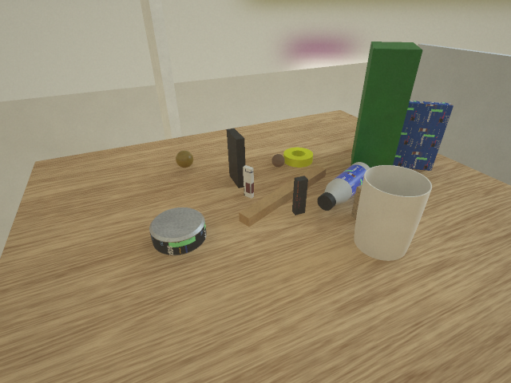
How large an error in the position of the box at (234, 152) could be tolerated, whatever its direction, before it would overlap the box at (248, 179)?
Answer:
~2.5cm
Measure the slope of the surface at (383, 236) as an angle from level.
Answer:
~88 deg
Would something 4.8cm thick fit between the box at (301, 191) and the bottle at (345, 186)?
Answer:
no
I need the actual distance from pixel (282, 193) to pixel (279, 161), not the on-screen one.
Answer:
~12.9cm
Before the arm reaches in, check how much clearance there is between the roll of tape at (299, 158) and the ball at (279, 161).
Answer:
~0.7cm
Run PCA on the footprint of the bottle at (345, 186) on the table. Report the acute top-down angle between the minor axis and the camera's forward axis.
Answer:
~49 deg
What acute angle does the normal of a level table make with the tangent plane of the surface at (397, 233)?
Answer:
~2 deg
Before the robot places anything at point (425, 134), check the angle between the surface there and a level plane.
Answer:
~90 deg
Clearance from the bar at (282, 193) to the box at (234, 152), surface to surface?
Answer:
~7.1cm
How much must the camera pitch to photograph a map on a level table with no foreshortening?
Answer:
~57 deg
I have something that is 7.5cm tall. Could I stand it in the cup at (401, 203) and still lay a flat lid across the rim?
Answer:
yes
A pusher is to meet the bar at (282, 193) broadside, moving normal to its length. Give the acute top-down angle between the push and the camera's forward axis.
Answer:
~46 deg
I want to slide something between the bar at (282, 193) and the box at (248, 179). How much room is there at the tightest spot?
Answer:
~3.3cm
